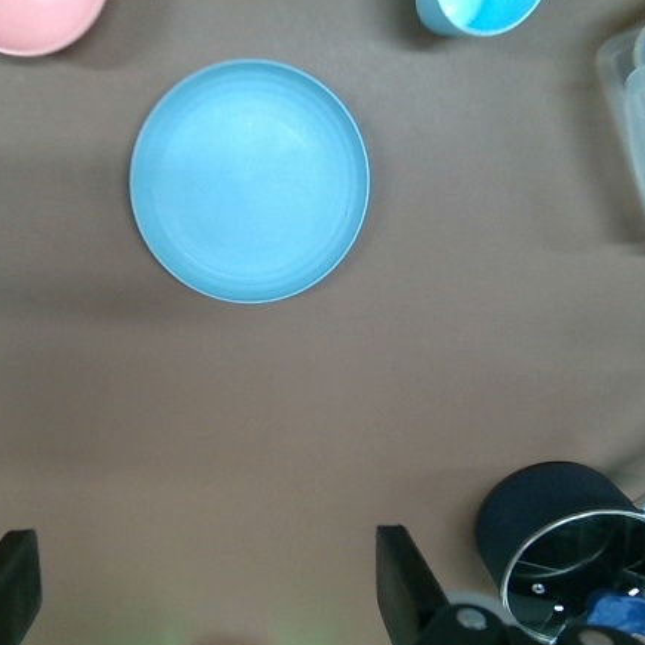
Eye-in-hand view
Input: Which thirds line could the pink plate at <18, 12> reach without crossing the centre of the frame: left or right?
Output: left
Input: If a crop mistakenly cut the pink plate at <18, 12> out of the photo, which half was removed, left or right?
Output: left
